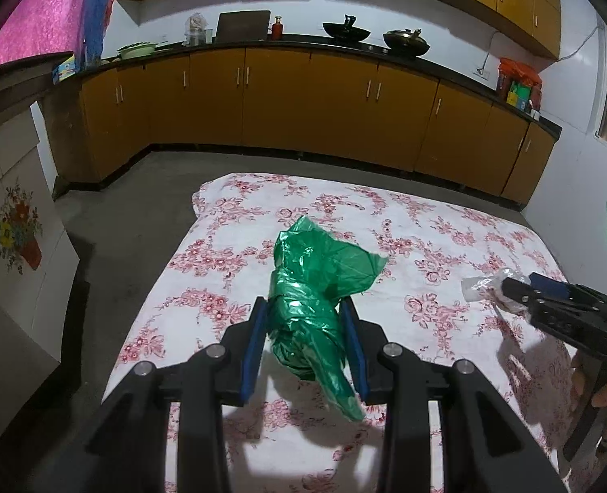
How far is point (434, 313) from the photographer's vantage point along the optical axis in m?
0.184

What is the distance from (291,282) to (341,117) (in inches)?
56.26

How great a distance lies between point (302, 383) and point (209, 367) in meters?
0.092

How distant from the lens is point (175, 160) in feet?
4.663

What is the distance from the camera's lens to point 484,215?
31.9cm

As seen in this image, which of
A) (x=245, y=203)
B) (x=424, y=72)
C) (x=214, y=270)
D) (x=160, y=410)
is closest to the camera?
(x=160, y=410)

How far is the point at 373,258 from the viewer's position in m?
0.126

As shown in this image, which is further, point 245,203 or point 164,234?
point 164,234

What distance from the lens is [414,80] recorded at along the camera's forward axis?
1071mm

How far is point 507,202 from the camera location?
5.123ft

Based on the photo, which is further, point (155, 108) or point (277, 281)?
point (155, 108)

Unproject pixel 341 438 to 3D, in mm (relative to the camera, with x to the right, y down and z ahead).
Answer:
(22, 113, 112)

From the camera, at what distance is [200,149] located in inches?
60.45

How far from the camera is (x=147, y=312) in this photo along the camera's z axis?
158 millimetres

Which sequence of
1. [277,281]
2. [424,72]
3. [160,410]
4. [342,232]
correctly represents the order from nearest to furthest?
[160,410] < [277,281] < [342,232] < [424,72]

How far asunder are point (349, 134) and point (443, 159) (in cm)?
64.6

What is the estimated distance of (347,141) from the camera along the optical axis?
139.9 cm

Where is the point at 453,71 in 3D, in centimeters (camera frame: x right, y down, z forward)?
(118.2, -137.7, 131.4)

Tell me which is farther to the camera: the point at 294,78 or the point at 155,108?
the point at 155,108

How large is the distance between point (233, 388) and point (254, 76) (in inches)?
59.97

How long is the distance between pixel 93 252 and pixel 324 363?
1.160m

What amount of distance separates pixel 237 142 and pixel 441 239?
1497 millimetres

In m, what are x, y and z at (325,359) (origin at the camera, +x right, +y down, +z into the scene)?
(0.008, 0.044, 0.089)
